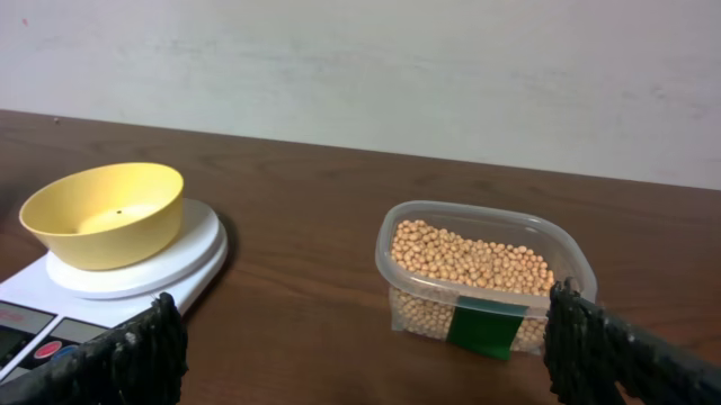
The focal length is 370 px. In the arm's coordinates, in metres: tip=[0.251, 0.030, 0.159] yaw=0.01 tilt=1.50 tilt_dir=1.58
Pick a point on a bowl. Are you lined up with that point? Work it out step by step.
Bowl: pixel (104, 215)
Spot straight below the gripper: below the picture
Error right in the picture ≈ -0.233 m
Error up in the picture ≈ 0.219 m
Picture right, in the arm's axes = (cos(yaw), sin(yaw)) = (cos(0.01), sin(0.01)) = (1.000, 0.010)
Picture up, in the arm's axes = (-sin(yaw), cos(yaw)) = (-0.010, 1.000)
Move = error right × picture right + error up × picture up = -0.233 × (1.000, 0.010) + 0.219 × (-0.010, 1.000) = (-0.235, 0.217) m
New position = tip + move = (0.251, 0.030) + (-0.235, 0.217) = (0.016, 0.247) m
Length of the move = √((-0.235)² + 0.217²) = 0.320 m
Lined up (within 0.02 m)? 0.320 ≥ 0.02, so no
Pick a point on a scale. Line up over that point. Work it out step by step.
Scale: pixel (63, 303)
Spot straight below the gripper: below the picture
Error right in the picture ≈ -0.224 m
Error up in the picture ≈ 0.138 m
Picture right, in the arm's axes = (cos(yaw), sin(yaw)) = (cos(0.01), sin(0.01)) = (1.000, 0.010)
Picture up, in the arm's axes = (-sin(yaw), cos(yaw)) = (-0.010, 1.000)
Move = error right × picture right + error up × picture up = -0.224 × (1.000, 0.010) + 0.138 × (-0.010, 1.000) = (-0.225, 0.136) m
New position = tip + move = (0.251, 0.030) + (-0.225, 0.136) = (0.026, 0.166) m
Length of the move = √((-0.225)² + 0.136²) = 0.263 m
Lined up before moving (within 0.02 m)? 0.263 ≥ 0.02, so no
